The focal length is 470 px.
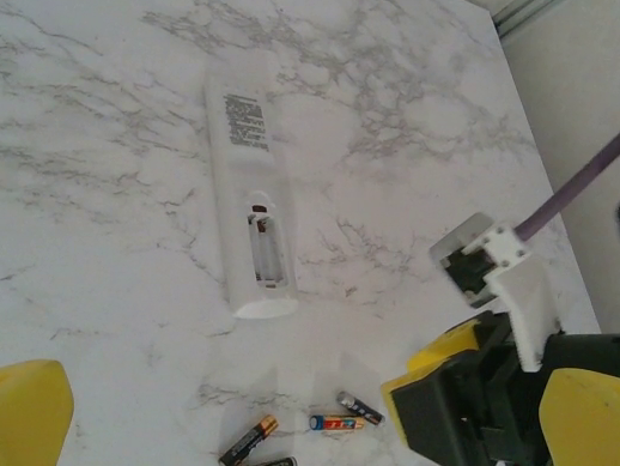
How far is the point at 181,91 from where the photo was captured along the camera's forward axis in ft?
1.135

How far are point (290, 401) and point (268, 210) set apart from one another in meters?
0.133

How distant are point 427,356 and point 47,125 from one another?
0.282 metres

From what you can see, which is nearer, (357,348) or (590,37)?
(357,348)

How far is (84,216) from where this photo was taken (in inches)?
10.89

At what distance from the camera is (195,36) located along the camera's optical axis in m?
0.370

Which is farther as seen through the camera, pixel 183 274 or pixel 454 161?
pixel 454 161

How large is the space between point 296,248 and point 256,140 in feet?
0.283

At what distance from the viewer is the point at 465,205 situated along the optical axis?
1.702 feet

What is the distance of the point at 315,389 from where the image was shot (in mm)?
332

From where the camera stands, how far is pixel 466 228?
0.238 metres

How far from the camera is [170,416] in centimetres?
26.9

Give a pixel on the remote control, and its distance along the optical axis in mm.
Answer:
(255,210), 327 mm

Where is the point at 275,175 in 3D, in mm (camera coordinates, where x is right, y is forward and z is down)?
(-25, 347, -42)

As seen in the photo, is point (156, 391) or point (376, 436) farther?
point (376, 436)

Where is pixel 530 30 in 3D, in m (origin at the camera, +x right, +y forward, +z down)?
(0.350, 0.750, -0.321)

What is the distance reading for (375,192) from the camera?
17.20 inches

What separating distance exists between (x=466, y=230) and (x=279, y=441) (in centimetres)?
18.2
